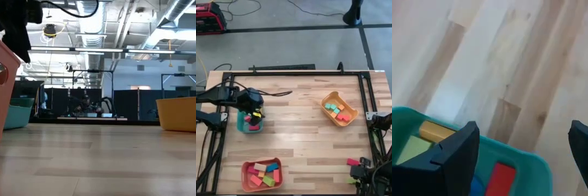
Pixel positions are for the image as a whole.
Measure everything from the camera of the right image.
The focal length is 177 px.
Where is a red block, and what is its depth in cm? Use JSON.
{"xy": [501, 178], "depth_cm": 24.7}
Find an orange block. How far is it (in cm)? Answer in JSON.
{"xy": [436, 131], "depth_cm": 22.8}
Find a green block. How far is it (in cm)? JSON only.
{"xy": [413, 151], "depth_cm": 23.3}
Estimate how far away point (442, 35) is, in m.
0.279
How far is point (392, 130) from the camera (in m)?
0.211
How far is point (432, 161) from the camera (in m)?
0.060
